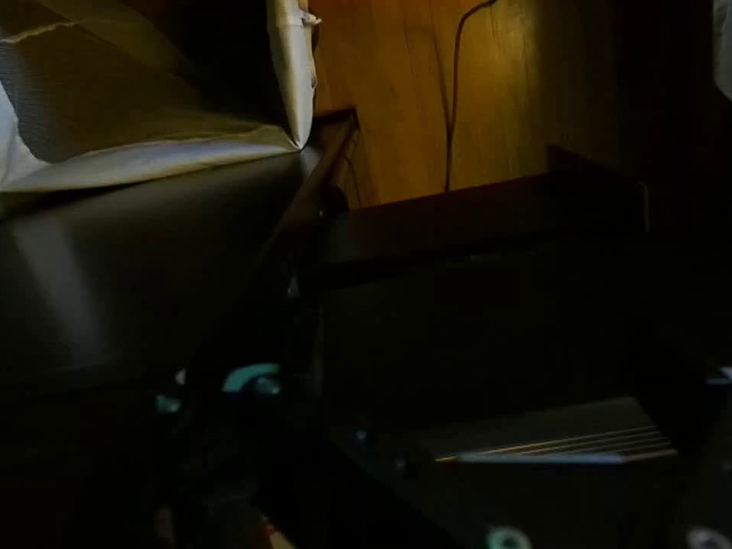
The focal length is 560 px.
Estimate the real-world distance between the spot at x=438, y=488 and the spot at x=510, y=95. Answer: roughly 129.0 centimeters
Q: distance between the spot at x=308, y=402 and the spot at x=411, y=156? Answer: roughly 123.1 centimeters
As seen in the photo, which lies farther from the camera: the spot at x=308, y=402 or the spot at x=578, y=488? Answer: the spot at x=308, y=402
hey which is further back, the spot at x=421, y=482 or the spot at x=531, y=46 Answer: the spot at x=531, y=46
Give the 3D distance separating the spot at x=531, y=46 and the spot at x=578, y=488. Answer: roughly 129.1 centimeters
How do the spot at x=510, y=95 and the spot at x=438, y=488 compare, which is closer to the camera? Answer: the spot at x=438, y=488
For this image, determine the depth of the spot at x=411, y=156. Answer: roughly 129.9 centimeters
